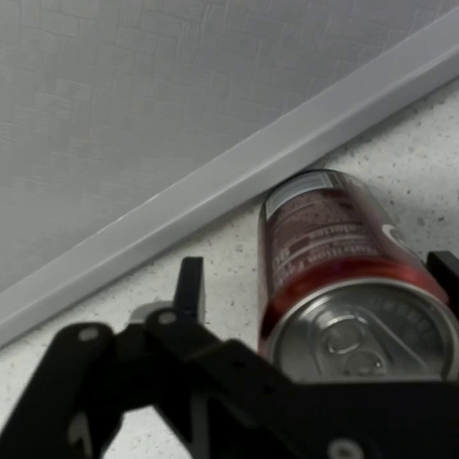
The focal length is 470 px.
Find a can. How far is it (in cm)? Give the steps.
Position in the image: (359, 322)
Endpoints: (259, 276), (430, 274)
Apparent size = sqrt((430 - 259)^2 + (276 - 274)^2) = 171 px
Actual size ≈ 5.1 cm
Depth = focal length * actual size / apparent size = 470 * 5.1 / 171 = 14.0 cm
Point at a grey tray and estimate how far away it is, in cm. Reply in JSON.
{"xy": [48, 129], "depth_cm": 20.7}
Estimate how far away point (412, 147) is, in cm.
20.5
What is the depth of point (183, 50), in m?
0.19
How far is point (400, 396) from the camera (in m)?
0.09
